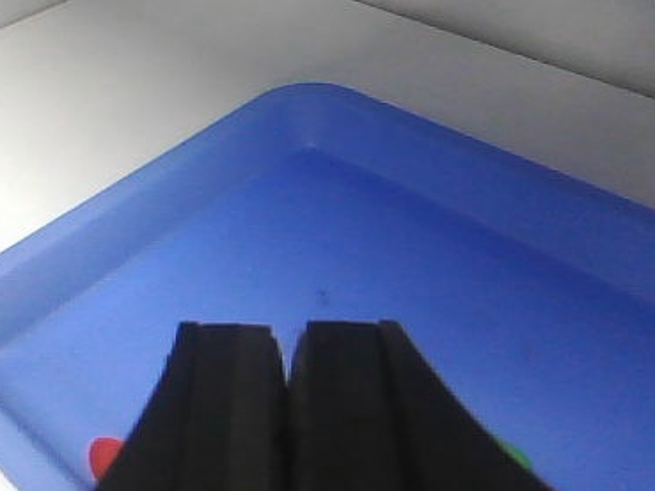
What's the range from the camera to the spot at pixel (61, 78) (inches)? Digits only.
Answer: 23
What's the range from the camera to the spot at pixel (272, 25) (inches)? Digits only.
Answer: 24
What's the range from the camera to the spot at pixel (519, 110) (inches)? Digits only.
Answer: 20
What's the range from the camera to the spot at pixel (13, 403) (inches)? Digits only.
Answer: 14
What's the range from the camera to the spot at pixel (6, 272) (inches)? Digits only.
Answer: 15
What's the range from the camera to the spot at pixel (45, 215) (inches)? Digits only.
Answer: 18
